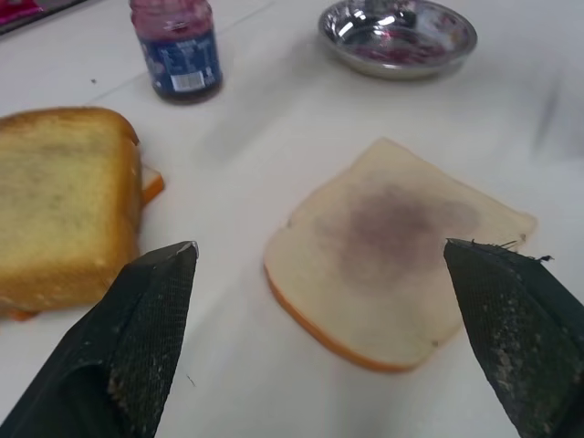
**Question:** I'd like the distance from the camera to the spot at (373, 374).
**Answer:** It's roughly 163 millimeters from the lens.

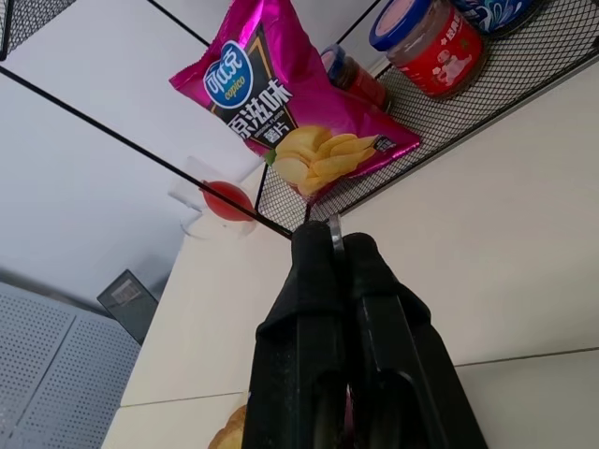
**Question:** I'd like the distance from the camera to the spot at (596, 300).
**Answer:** It's roughly 163 millimeters from the lens.

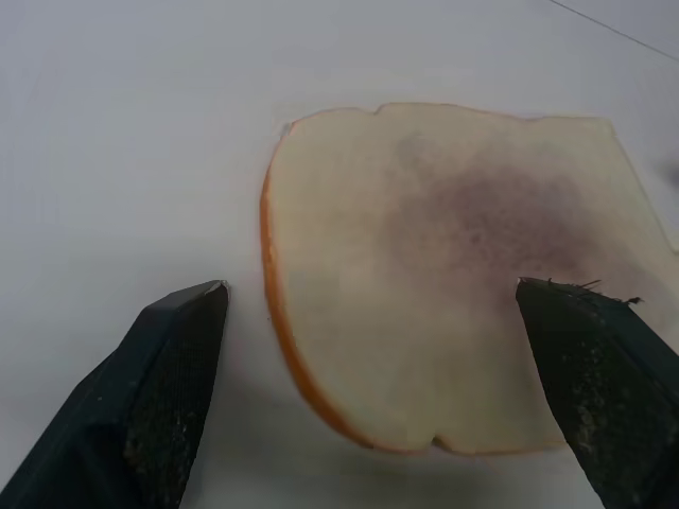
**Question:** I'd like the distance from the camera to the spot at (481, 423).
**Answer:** It's roughly 94 millimeters from the lens.

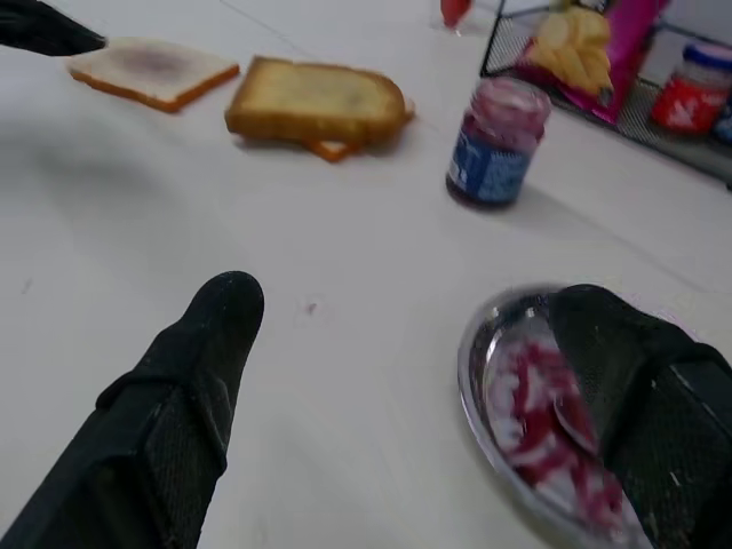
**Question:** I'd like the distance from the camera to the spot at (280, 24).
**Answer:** It's roughly 586 millimeters from the lens.

